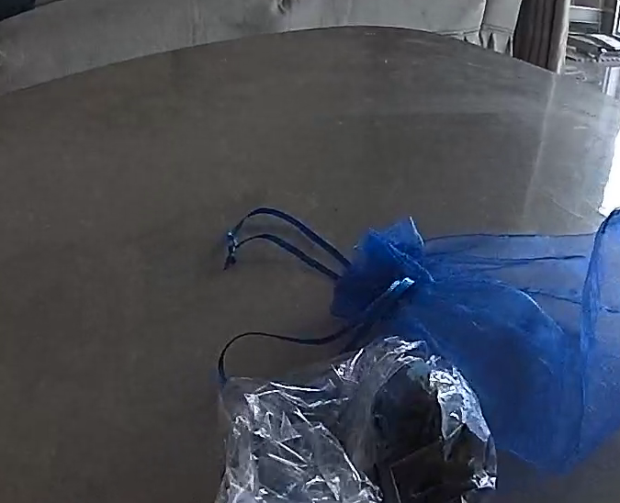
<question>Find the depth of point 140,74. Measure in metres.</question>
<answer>0.516 metres</answer>
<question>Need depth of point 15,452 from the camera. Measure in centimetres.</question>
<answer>15.8 centimetres</answer>
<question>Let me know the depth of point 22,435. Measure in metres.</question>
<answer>0.164 metres</answer>
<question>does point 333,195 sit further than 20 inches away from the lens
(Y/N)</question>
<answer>N</answer>
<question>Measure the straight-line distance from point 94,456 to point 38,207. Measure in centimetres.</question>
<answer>18.5 centimetres</answer>
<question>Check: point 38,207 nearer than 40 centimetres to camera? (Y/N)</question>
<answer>Y</answer>
